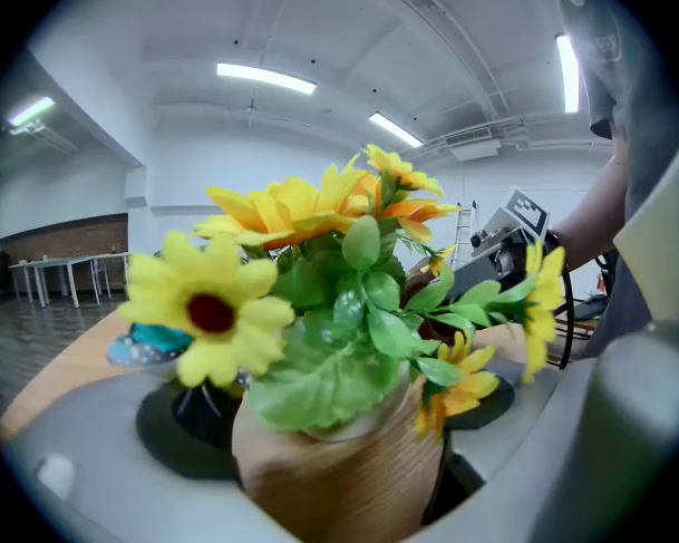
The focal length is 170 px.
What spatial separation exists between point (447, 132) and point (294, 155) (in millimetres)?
3274

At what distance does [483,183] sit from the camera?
2638 millimetres

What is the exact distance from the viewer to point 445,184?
3.34 metres

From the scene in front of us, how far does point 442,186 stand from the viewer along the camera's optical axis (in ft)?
11.18

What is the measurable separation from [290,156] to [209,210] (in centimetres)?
180.5

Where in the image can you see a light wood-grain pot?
(340, 468)

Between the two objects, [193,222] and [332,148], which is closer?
[193,222]

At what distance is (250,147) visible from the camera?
2.40 m

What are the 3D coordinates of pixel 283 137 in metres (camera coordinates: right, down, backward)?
(-1.071, -2.578, -2.627)

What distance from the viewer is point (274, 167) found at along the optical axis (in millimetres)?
2727

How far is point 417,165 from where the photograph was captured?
3.83 meters

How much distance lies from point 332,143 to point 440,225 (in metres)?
3.10

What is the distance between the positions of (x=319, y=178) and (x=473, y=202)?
3243 millimetres

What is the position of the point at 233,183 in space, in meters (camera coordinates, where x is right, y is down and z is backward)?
(-1.856, -1.544, -2.450)

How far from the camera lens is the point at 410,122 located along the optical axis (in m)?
2.48

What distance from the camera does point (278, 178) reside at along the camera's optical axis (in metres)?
2.81
